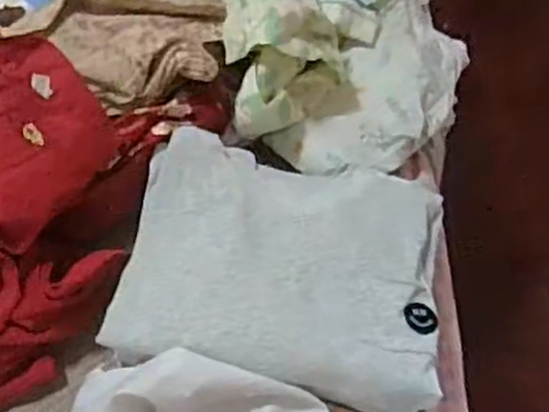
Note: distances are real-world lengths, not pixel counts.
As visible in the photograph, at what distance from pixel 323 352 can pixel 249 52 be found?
1.021ft

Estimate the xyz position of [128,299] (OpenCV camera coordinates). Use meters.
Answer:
(-0.129, 0.083, 0.613)

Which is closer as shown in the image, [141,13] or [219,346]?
[219,346]

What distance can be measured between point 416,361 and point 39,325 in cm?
32.9

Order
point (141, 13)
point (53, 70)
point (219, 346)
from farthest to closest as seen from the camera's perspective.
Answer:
point (141, 13), point (53, 70), point (219, 346)

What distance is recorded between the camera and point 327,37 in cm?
78.1

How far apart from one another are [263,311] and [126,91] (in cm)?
25.2

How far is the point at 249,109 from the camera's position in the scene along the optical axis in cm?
71.3

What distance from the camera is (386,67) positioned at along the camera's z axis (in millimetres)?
837

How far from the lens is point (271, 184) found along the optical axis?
70.4 centimetres

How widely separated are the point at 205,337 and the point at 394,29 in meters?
0.469

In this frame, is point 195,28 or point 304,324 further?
point 195,28

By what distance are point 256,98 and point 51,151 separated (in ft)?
0.682

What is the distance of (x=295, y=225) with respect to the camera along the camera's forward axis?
0.677m

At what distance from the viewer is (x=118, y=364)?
25.77 inches

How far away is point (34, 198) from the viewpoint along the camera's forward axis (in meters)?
0.615

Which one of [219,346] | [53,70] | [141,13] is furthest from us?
[141,13]

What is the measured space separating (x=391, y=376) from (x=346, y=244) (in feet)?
0.455

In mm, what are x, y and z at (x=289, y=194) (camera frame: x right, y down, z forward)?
(13, -11, 702)

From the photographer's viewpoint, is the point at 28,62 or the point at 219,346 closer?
the point at 219,346

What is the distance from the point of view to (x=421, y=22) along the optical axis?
915mm

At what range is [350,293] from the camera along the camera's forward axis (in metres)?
0.625

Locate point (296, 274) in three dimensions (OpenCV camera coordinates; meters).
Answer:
(0.018, 0.061, 0.636)
